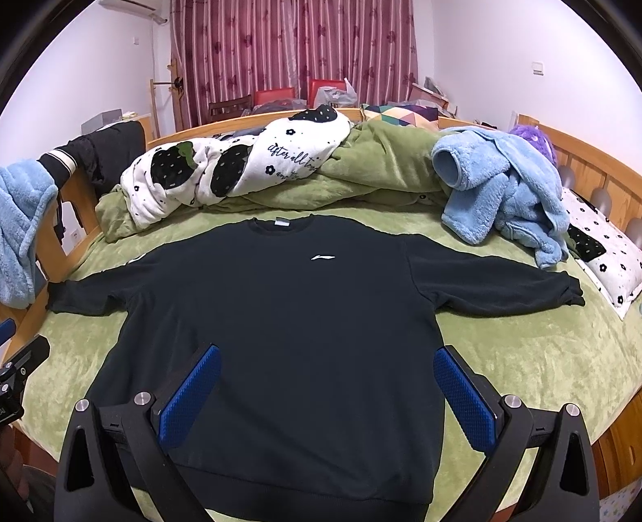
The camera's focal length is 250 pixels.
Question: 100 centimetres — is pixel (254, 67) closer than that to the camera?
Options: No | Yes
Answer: No

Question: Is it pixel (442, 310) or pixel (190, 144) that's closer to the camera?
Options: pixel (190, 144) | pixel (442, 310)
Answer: pixel (442, 310)

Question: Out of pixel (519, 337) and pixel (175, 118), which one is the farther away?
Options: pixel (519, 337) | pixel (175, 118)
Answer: pixel (175, 118)

